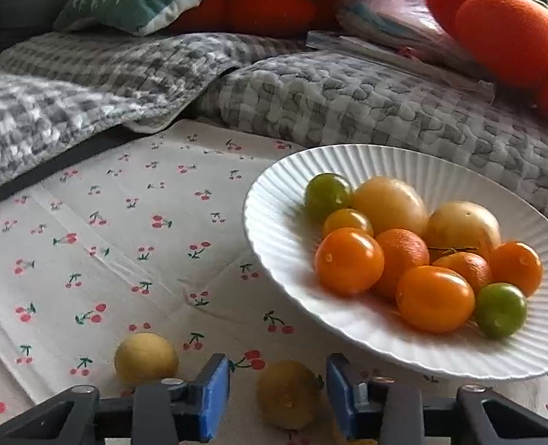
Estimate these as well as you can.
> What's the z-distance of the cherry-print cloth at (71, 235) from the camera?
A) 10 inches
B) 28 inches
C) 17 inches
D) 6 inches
A) 10 inches
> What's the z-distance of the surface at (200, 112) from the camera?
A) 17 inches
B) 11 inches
A) 17 inches
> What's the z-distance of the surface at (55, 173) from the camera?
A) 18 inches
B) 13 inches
B) 13 inches
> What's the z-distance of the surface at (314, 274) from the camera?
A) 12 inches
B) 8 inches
B) 8 inches
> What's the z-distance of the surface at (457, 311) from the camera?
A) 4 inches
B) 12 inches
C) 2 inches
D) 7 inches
D) 7 inches
